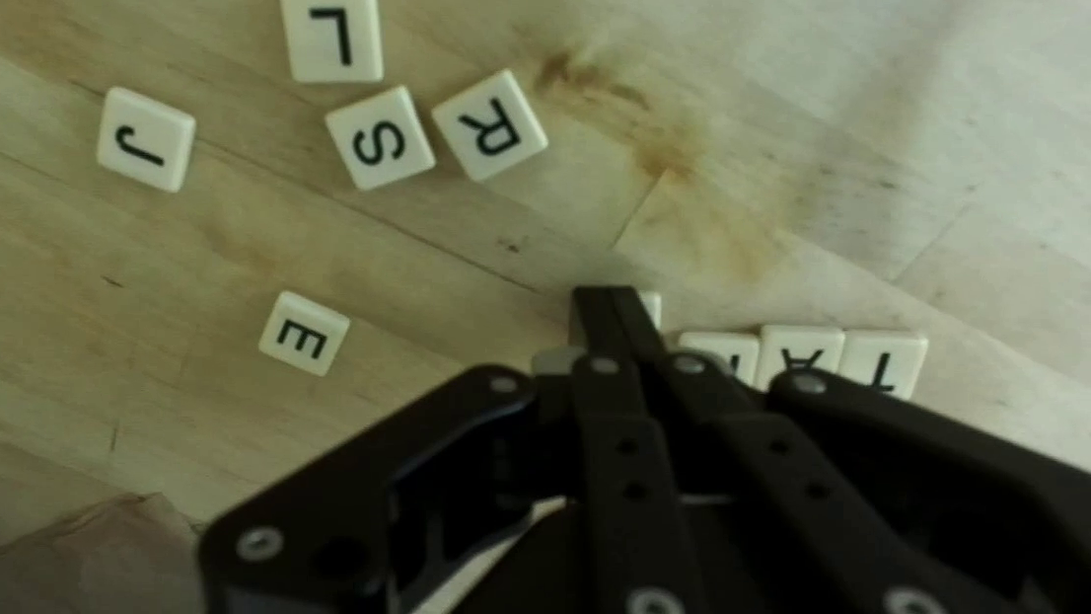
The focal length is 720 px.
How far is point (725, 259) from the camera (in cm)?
16.6
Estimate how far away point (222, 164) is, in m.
0.165
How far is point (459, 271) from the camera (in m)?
0.174
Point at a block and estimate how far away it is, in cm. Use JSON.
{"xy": [488, 123], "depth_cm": 15.1}
